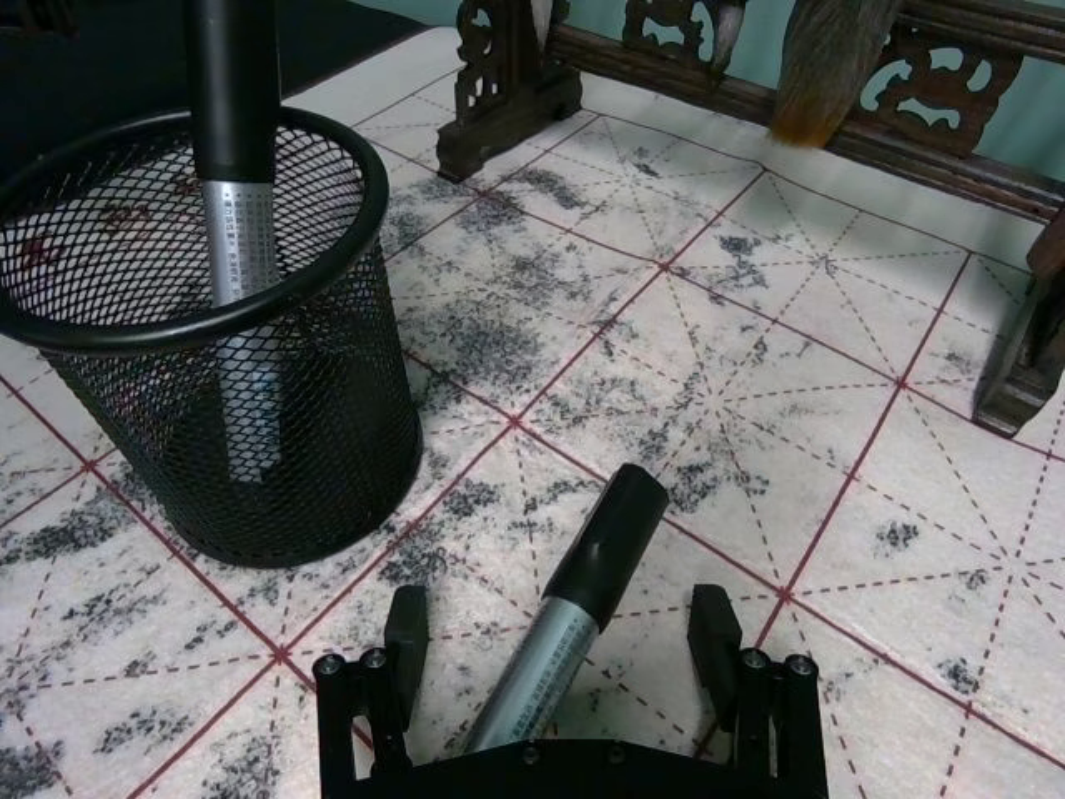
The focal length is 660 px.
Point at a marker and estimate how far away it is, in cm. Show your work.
Location: (589, 581)
Edges: (543, 604), (599, 633)
Span in pixels = sqrt((599 - 543)^2 + (633 - 604)^2) = 63 px
Real span: about 1.7 cm
Distance = focal length * real span / span in pixels = 660 * 1.7 / 63 = 17.8 cm
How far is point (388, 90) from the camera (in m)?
0.39
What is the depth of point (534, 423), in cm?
22.7
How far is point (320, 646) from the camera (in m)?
0.18
